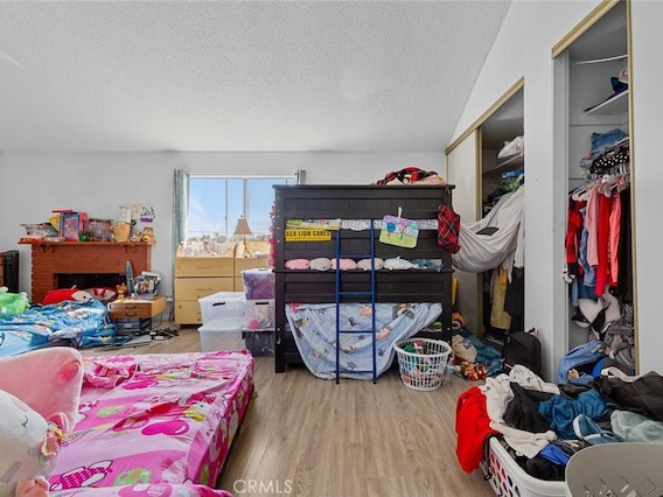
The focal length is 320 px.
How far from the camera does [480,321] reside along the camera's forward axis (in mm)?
3377

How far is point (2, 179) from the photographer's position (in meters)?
4.90

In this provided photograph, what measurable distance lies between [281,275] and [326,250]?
1.36ft

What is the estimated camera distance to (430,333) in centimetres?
262

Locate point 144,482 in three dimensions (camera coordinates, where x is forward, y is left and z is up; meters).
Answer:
(1.04, 0.58, -0.73)

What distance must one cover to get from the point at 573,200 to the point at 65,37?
450cm

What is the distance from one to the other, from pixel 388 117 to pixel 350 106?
501 mm

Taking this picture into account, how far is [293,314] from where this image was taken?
2604 mm

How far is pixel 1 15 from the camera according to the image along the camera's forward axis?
9.53 feet

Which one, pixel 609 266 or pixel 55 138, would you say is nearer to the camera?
pixel 609 266

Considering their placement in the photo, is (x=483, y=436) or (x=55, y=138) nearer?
(x=483, y=436)

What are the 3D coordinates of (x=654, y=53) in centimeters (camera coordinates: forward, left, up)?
(138, -146, 88)

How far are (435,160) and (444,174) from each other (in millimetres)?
240

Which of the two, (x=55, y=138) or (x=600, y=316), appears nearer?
(x=600, y=316)

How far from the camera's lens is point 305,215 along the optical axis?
2601 mm

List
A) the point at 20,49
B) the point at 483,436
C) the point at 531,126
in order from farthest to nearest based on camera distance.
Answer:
the point at 20,49 > the point at 531,126 > the point at 483,436

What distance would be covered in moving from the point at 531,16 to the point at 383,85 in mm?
1488

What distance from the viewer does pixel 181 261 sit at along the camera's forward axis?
14.4 feet

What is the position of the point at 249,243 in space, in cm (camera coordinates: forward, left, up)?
(469, 117, 8)

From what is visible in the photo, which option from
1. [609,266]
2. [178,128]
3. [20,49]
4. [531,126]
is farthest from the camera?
[178,128]

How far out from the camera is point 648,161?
1435 millimetres

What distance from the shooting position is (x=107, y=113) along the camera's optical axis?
403 cm

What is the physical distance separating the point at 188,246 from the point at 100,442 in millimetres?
3636
